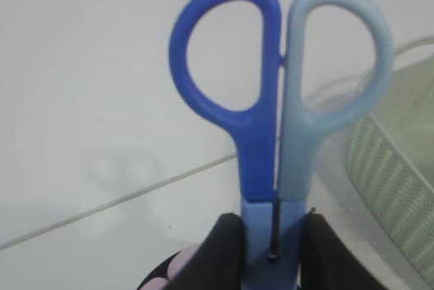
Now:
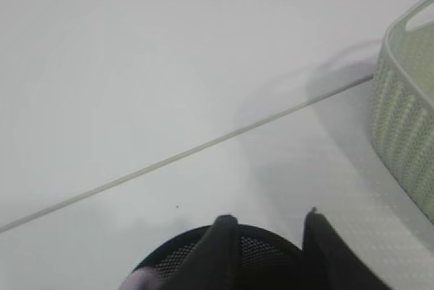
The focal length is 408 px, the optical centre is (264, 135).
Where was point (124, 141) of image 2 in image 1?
[121, 165]
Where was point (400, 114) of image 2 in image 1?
[372, 151]
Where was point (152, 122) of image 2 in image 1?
[147, 148]
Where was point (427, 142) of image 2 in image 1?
[394, 178]
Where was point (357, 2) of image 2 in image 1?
[339, 39]
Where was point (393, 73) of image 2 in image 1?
[366, 116]
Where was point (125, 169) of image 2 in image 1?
[121, 192]
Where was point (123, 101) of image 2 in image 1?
[121, 126]
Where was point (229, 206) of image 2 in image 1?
hidden
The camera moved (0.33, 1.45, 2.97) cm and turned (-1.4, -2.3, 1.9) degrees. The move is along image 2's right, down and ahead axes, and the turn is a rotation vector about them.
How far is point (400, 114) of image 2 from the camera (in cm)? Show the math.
Same point in image 1: (372, 151)
Lens distortion: small
Corrected for the turn = (372, 151) rotated by (1.4, 2.3, -1.9) degrees = (390, 137)
Shift in y = 137 - 114 = 23 px
Pixels from centre = 137 - 135 = 2 px
Depth = (focal length * move down - pixels from centre * move ahead) / shift = (408 * 1.45 - 2 * 2.97) / 23 = (591.6 - 5.94) / 23 = 585.66 / 23 = 25.5 cm
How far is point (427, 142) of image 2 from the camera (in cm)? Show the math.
Same point in image 1: (394, 178)
Lens distortion: small
Corrected for the turn = (394, 178) rotated by (1.4, 2.3, -1.9) degrees = (413, 164)
Shift in y = 164 - 142 = 22 px
Pixels from centre = 164 - 135 = 29 px
Depth = (focal length * move down - pixels from centre * move ahead) / shift = (408 * 1.45 - 29 * 2.97) / 22 = (591.6 - 86.13) / 22 = 505.47 / 22 = 23.0 cm
